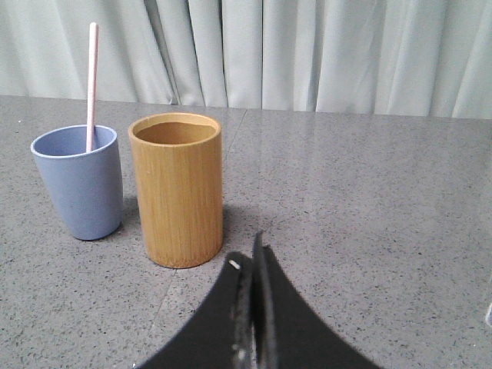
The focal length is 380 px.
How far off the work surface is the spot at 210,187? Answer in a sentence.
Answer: The spot at 210,187 is 8.1 centimeters above the work surface.
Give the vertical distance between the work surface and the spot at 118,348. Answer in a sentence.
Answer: Measured up from the work surface, the spot at 118,348 is at 0.0 centimeters.
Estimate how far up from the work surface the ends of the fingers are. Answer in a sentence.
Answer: The fingertips are 17.2 centimeters off the work surface.
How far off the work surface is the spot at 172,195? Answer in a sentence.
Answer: Relative to the work surface, the height of the spot at 172,195 is 8.3 centimeters.
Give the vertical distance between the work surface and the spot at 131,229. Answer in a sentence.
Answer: Relative to the work surface, the height of the spot at 131,229 is 0.0 centimeters.
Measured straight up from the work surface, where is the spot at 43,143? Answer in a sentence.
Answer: Measured up from the work surface, the spot at 43,143 is at 10.0 centimeters.
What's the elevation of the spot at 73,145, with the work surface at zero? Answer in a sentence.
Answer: The spot at 73,145 is 8.7 centimeters above the work surface.
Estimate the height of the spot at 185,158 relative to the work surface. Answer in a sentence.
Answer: Measured up from the work surface, the spot at 185,158 is at 11.7 centimeters.
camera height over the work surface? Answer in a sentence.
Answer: The camera is 25.7 centimeters above the work surface.
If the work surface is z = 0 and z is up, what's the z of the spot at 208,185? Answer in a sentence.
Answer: Relative to the work surface, the height of the spot at 208,185 is 8.4 centimeters.
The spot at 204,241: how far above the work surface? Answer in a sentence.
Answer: Measured up from the work surface, the spot at 204,241 is at 2.6 centimeters.
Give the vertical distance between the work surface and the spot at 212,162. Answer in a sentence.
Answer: The spot at 212,162 is 10.5 centimeters above the work surface.
